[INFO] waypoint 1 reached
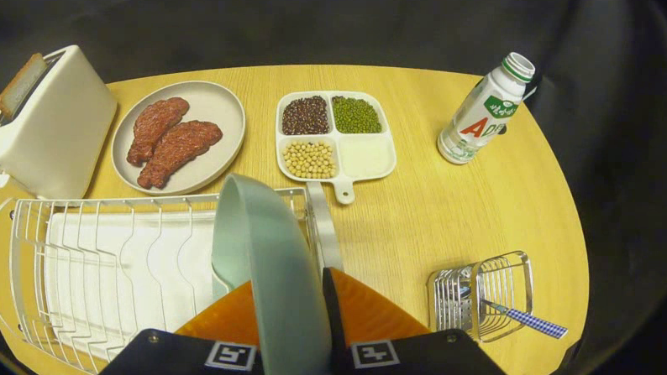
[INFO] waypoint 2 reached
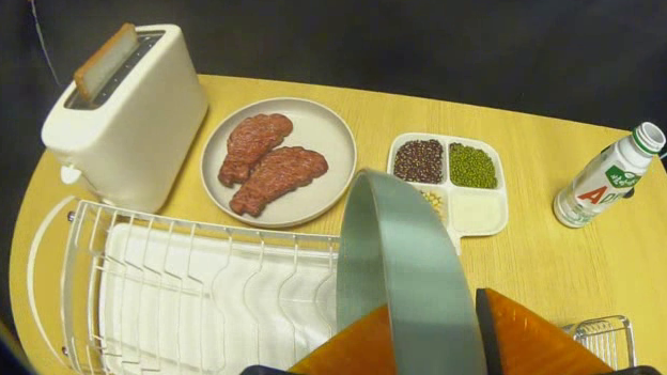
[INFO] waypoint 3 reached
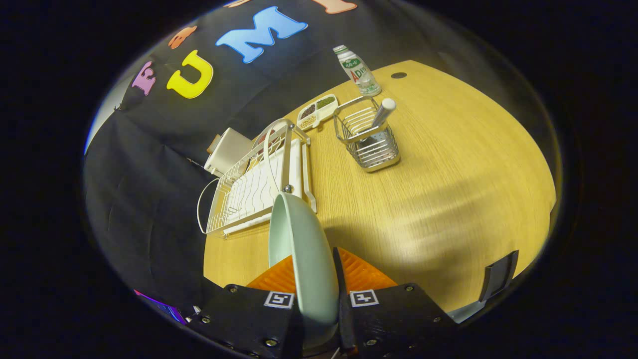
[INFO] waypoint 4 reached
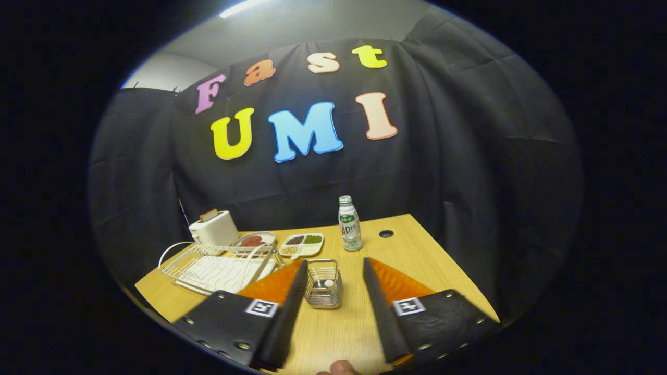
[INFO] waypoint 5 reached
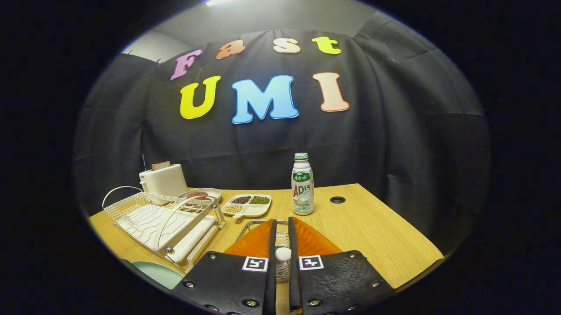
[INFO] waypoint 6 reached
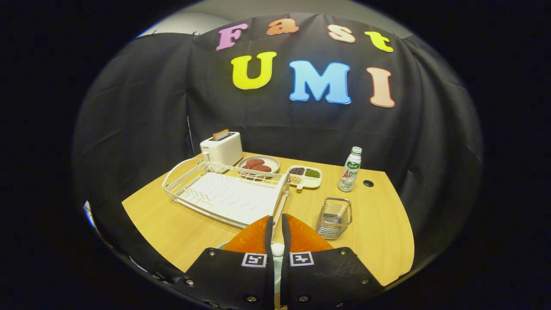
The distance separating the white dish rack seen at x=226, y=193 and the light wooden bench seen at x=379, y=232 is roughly 54.5 centimeters.
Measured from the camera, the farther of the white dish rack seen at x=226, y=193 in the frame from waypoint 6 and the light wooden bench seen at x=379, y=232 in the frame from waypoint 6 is the white dish rack.
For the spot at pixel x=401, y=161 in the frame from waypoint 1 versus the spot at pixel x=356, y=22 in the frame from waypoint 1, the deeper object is the spot at pixel x=356, y=22 in the frame from waypoint 1.
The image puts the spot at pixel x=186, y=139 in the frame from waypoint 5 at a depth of 69.7 centimeters.
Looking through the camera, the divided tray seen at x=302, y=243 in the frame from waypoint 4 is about 57.9 centimeters away.
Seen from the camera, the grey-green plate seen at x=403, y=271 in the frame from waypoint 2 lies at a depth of 9.8 centimeters.
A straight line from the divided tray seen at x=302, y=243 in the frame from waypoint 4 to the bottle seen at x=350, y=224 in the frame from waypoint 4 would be 21.9 centimeters long.
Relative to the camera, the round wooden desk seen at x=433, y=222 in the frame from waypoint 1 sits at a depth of 33.3 centimeters.
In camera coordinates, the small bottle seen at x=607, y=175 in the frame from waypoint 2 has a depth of 29.3 centimeters.
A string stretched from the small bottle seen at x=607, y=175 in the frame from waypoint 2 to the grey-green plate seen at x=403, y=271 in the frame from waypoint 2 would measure 33.6 centimeters.
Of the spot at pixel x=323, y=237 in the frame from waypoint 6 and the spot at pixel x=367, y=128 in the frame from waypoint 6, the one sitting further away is the spot at pixel x=367, y=128 in the frame from waypoint 6.
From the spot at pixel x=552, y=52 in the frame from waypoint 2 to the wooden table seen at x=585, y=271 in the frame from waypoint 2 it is 44.4 centimeters.
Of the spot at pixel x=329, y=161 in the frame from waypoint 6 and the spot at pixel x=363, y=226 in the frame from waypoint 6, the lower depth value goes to the spot at pixel x=363, y=226 in the frame from waypoint 6.
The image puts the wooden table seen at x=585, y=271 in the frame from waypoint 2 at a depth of 35.1 centimeters.
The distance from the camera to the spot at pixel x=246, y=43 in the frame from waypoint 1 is 45.0 centimeters.
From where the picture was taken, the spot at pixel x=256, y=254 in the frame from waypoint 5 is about 7.5 centimeters away.
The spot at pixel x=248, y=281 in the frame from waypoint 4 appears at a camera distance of 37.6 centimeters.
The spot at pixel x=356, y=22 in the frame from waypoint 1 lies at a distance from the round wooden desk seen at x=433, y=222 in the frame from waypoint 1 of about 44.8 centimeters.
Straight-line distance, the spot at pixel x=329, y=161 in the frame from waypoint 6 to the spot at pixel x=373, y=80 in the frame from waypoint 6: 65.0 centimeters.
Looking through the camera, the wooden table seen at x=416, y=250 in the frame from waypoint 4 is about 43.8 centimeters away.
